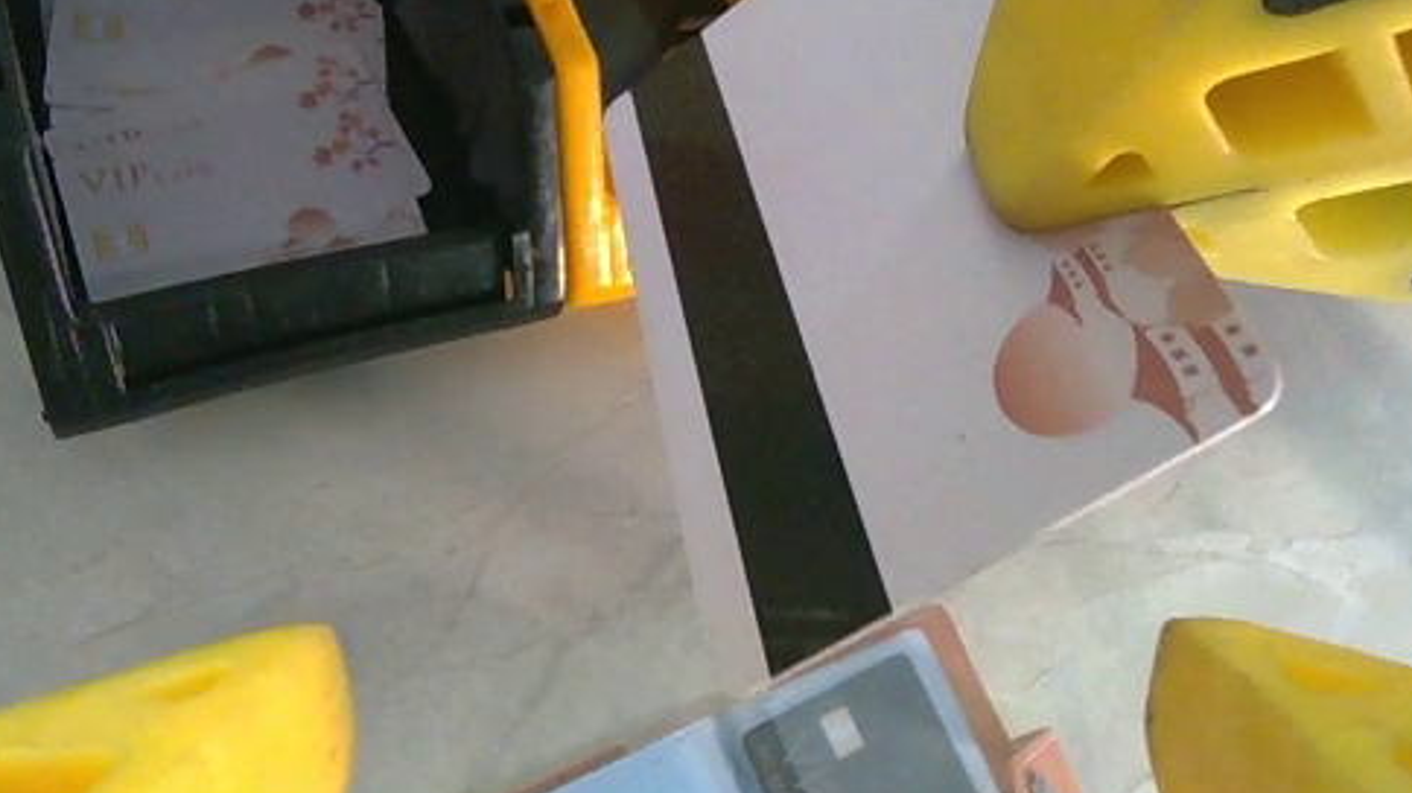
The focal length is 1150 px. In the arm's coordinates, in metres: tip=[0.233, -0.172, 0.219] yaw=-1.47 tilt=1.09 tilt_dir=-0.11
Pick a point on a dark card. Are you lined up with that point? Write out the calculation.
Dark card: at (850, 788)
Spot straight below the gripper: (733, 694)
Offset right in the picture: about 0.102 m
Offset up in the picture: about 0.025 m, after correcting for the viewing angle (in raw pixels, the point is below the landing spot)
Picture right, in the arm's axes = (cos(yaw), sin(yaw)) = (cos(-1.47), sin(-1.47)) = (0.101, -0.995)
Picture up, in the arm's axes = (-sin(yaw), cos(yaw)) = (0.995, 0.101)
Move = offset right * picture right + offset up * picture up = 0.102 * (0.101, -0.995) + 0.025 * (0.995, 0.101) = (0.035, -0.099) m
Goal = tip + move = (0.233, -0.172) + (0.035, -0.099) = (0.268, -0.271) m
Distance to move = sqrt(0.035^2 + (-0.099)^2) = 0.105 m
Lined up (within 0.02 m)? 0.105 >= 0.02, so no
